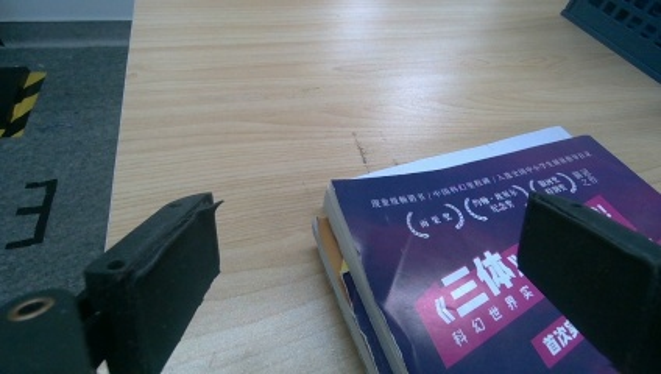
(1) Please tell me the depth of the purple cover at (468, 256) as seen from the camera. Measure in centimetres. Tell me briefly.
Solution: I'd estimate 14.6cm.
(2) Along the viewing direction, how far away is point (501, 64) in centimetres? Tell me briefly.
Solution: Close to 32.6cm.
(3) Check if point (86, 112) is closer to camera than point (45, 49). Reply YES or NO.
Solution: YES
(4) I want the one farther from the camera, point (396, 178) or point (139, 273). Tell me briefly.
Solution: Point (396, 178) is the more distant one.
(5) Let me check the distance from point (396, 178) to point (501, 64). Measure in centimetres. Tell me briefly.
Solution: Roughly 23.7cm.
(6) Say the depth of point (258, 282). Measure in centimetres. Tell me briefly.
Solution: 16.3cm from the camera.
(7) Check whether the distance from the camera to point (457, 198) is below 30cm. Reply YES or NO.
Solution: YES
(8) Based on this photo, what's the distance between point (258, 282) and the purple cover at (468, 256) in centimetres? Tell me briefly.
Solution: 9.8cm
